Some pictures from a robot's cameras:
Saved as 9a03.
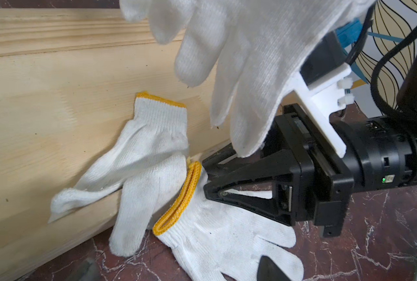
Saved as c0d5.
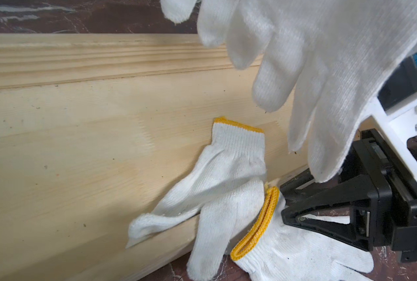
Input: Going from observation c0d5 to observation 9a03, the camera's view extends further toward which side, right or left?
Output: right
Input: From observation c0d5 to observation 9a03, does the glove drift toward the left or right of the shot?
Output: left
